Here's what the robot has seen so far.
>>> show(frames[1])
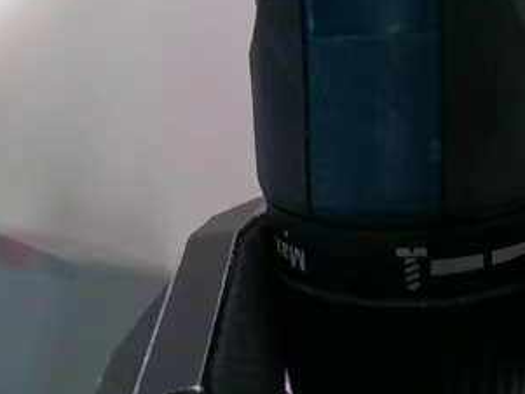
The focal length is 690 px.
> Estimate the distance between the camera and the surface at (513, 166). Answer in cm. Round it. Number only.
7
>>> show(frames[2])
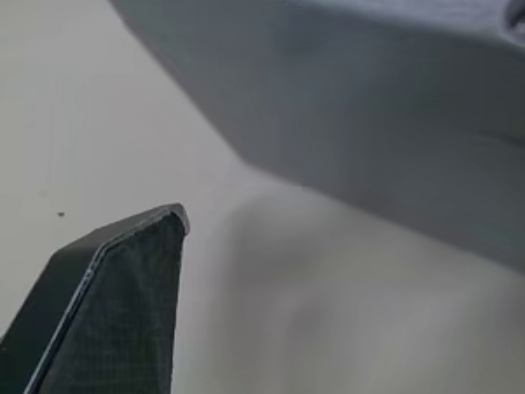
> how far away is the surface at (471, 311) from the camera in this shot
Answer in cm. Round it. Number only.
11
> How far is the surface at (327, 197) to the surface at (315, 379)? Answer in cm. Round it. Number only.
3
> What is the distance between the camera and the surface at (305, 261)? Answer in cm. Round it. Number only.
13
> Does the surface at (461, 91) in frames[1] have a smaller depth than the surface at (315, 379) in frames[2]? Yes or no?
Yes
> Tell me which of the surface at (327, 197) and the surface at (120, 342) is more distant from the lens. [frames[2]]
surface at (327, 197)
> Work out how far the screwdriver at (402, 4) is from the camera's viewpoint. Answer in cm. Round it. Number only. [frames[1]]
6
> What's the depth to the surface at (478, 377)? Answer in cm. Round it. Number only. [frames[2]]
10
